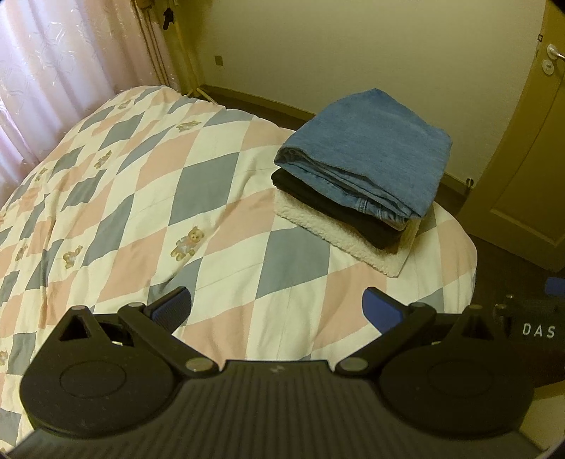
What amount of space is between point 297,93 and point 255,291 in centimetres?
150.5

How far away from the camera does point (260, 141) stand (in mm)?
646

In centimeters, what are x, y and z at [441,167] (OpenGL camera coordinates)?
(26.1, 9.4, -35.8)

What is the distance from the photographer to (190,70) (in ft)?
5.738

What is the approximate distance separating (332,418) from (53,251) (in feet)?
2.652

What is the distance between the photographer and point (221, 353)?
1.315ft

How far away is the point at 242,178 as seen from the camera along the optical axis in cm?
60.0

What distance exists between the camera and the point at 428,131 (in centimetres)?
39.7

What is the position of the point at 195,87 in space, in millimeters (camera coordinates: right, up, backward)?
(-683, 1142, -1883)

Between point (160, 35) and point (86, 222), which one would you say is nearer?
point (86, 222)

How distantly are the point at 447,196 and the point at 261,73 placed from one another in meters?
1.427

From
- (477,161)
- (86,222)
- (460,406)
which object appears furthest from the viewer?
(477,161)

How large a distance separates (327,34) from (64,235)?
4.816 ft

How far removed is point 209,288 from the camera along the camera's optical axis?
1.534ft

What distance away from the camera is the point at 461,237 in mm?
475

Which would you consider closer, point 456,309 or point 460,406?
point 460,406

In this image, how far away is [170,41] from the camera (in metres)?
1.437
